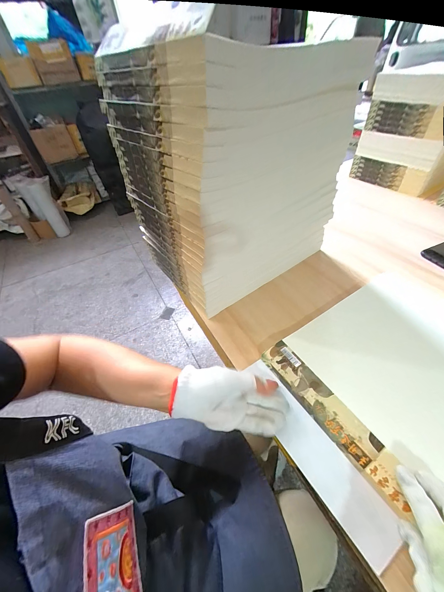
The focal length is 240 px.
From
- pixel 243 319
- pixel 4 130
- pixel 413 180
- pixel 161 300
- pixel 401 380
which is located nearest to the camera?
pixel 401 380

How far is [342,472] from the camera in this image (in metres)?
0.31

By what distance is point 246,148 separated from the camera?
305mm

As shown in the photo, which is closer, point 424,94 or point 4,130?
point 424,94

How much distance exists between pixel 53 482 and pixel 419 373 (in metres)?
0.49

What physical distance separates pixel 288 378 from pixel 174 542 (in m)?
0.28

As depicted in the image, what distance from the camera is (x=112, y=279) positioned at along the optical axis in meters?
1.82

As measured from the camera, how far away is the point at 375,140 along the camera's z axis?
0.81 metres

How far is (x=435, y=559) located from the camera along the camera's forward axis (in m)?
0.21

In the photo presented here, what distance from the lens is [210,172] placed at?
0.954 ft

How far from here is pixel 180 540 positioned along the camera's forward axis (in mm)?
328

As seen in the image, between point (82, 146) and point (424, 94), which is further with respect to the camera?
point (82, 146)

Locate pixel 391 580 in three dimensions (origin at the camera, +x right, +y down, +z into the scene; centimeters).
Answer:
(17.7, 29.8, 24.6)

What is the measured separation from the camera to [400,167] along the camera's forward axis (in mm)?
791

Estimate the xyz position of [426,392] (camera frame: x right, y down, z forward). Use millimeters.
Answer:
(311, 147, 358)

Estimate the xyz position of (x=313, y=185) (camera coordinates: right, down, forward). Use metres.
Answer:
(0.178, -0.217, 0.460)

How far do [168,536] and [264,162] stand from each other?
546 millimetres

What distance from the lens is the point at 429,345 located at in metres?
0.40

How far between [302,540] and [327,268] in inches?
20.28

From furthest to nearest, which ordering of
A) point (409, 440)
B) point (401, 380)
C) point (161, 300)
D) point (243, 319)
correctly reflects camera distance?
point (161, 300), point (243, 319), point (401, 380), point (409, 440)

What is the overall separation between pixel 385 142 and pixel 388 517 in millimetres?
999

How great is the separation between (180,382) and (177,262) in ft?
0.86
